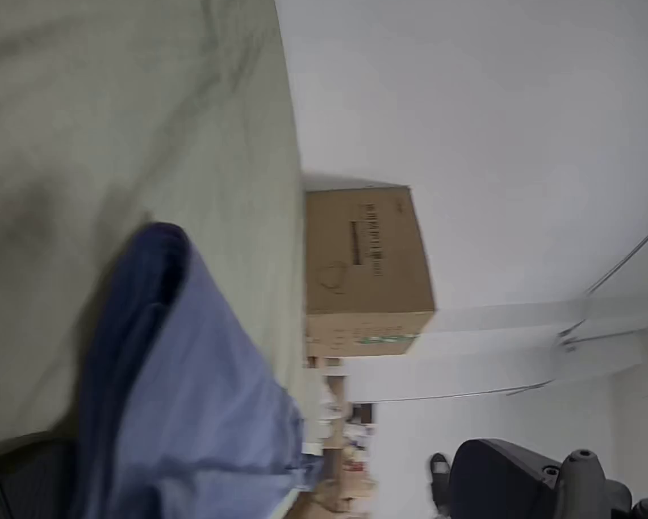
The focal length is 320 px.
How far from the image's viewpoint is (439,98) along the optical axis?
1057mm

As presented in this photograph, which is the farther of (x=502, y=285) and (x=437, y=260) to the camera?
(x=502, y=285)

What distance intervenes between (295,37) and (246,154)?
792 millimetres

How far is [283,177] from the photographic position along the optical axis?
62.9cm

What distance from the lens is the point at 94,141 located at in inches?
3.31

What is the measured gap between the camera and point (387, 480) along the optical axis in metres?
3.027

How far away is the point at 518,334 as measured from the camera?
2995mm

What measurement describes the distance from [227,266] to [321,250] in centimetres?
104.9

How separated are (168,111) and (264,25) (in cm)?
50.2

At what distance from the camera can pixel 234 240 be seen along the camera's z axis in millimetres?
258

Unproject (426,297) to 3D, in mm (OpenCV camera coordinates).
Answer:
(384, 132, 1166)

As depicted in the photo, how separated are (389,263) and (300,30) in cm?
87.4

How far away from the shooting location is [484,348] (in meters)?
3.363

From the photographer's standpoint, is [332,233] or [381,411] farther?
[381,411]

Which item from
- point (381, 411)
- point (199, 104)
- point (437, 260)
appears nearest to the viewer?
point (199, 104)

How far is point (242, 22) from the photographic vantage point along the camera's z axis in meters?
0.313

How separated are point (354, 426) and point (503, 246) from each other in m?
2.337

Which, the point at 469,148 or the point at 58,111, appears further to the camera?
the point at 469,148

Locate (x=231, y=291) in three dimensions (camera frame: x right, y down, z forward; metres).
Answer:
(-0.071, 0.024, 0.242)

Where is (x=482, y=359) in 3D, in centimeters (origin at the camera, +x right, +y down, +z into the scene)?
(203.1, 118.7, 366.7)

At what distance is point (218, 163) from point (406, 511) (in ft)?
13.206

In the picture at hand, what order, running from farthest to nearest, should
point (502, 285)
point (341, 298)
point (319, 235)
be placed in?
point (502, 285), point (319, 235), point (341, 298)

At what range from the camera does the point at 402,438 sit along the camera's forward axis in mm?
3280
